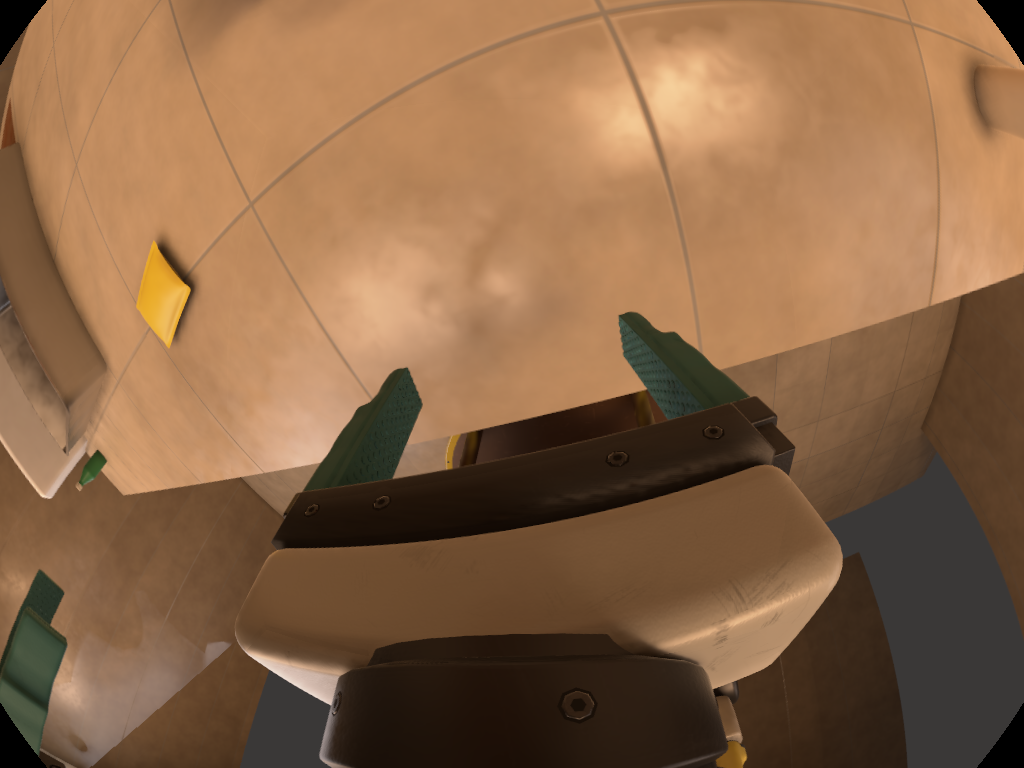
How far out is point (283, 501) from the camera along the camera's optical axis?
2385mm

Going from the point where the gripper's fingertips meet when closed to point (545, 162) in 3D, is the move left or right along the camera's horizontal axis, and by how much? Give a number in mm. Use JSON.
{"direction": "right", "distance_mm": 19}

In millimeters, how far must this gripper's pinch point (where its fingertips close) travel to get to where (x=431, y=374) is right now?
146

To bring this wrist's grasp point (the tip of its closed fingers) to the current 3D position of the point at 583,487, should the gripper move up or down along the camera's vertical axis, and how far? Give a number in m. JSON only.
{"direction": "down", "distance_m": 0.030}

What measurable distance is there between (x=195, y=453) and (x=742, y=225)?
835 millimetres

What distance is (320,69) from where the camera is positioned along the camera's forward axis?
0.529ft

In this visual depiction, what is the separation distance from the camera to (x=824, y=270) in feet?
0.679

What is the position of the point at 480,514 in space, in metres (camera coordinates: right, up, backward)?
(-0.006, -0.024, -0.064)

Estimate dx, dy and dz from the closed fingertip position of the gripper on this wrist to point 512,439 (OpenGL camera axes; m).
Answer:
(-0.001, -0.115, -0.489)

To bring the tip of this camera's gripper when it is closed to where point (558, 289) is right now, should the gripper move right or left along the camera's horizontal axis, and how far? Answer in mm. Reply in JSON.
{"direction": "right", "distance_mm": 32}

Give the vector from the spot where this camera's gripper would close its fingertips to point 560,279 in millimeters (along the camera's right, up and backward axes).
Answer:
(33, 63, -64)

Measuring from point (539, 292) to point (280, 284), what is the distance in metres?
0.228

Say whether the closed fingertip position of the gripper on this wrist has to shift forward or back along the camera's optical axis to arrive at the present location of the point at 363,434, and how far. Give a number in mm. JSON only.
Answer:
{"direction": "back", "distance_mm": 56}

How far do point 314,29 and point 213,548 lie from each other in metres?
3.066

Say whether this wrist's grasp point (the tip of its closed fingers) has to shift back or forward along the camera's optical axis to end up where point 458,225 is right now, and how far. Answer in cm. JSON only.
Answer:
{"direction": "forward", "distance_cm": 4.7}

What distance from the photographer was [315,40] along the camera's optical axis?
0.478 feet

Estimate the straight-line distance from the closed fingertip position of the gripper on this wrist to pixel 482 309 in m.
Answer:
0.099

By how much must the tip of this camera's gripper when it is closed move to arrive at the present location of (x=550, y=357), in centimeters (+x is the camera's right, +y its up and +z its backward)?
(2.9, 1.0, -10.4)

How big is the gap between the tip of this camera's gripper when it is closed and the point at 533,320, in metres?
0.094

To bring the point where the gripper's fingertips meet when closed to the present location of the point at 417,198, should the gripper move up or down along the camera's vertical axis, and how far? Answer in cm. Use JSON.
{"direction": "up", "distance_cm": 11.6}
